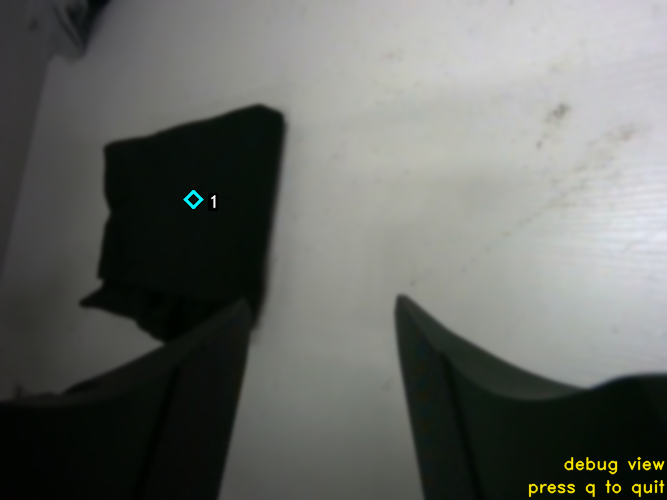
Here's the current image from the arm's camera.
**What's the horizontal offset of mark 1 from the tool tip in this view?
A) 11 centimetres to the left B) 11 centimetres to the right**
A

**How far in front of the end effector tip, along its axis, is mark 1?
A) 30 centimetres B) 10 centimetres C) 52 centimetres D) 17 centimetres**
D

